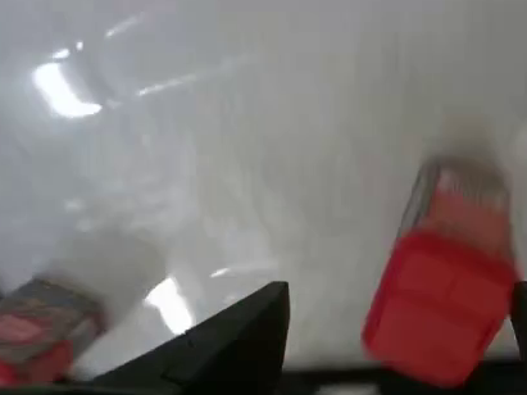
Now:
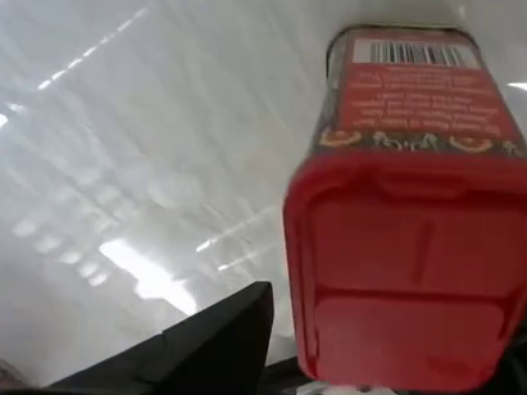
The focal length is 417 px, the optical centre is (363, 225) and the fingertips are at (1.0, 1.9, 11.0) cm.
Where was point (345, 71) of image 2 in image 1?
[435, 187]
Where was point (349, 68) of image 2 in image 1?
[437, 186]
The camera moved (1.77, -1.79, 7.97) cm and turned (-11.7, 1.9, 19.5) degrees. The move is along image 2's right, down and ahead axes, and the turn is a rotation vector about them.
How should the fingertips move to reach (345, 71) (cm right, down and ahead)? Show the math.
Match in image 1: (435, 187)
Lens distortion: small
Corrected for the turn = (435, 187) rotated by (11.7, -1.9, -19.5) degrees = (392, 79)
Shift in x = 392 - 345 = 47 px
Pixels from centre = 392 - 363 = 29 px
Depth = (focal length × move right - pixels from centre × move ahead) / shift = (417 × 1.77 - 29 × 7.97) / 47 = (738.09 - 231.13) / 47 = 506.96 / 47 = 10.8 cm
Right of the camera = (x - centre x) × depth / focal length = (345 - 363) × 10.8 / 417 = -0.5 cm
Down from the camera = (y - centre y) × depth / focal length = (71 - 225) × 10.8 / 417 = -4.0 cm
Offset = (right, down, depth) - fingertips = (-0.5, -4.0, 10.8) - (1.0, 1.9, 11.0) = (-1.5, -5.9, -0.2) cm
If I closed now, would that point be between the fingertips? no
